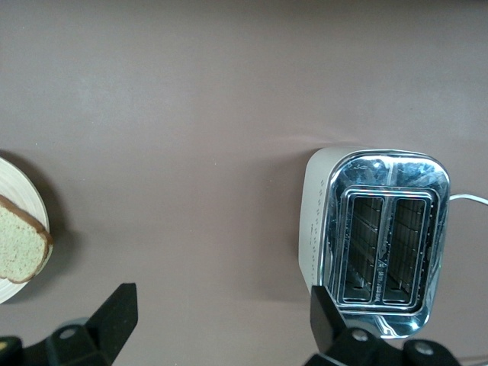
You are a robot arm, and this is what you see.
Give the distance from the end effector fingertips to the toaster at (375, 205).
1: 150 mm
2: 276 mm
2

